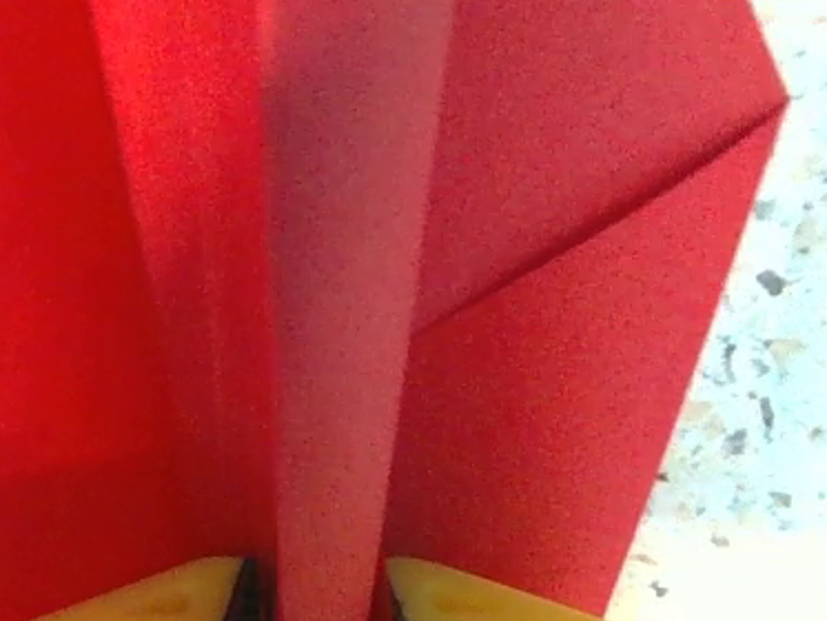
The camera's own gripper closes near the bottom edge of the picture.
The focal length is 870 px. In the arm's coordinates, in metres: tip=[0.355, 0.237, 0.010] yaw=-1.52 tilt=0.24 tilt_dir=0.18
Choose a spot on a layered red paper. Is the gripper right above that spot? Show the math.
Layered red paper: pixel (145, 156)
Going straight down, the gripper lands at: (311, 599)
Error right in the picture ≈ -0.014 m
Error up in the picture ≈ 0.048 m
Picture right, in the arm's axes = (cos(yaw), sin(yaw)) = (cos(-1.52), sin(-1.52)) = (0.051, -0.999)
Picture up, in the arm's axes = (-sin(yaw), cos(yaw)) = (0.999, 0.051)
Move = error right · picture right + error up · picture up = -0.014 · (0.051, -0.999) + 0.048 · (0.999, 0.051) = (0.047, 0.016) m
Goal = tip + move = (0.355, 0.237) + (0.047, 0.016) = (0.402, 0.253) m
Length of the move = √(0.047² + 0.016²) = 0.050 m
Lined up (within 0.02 m)? 0.050 ≥ 0.02, so no
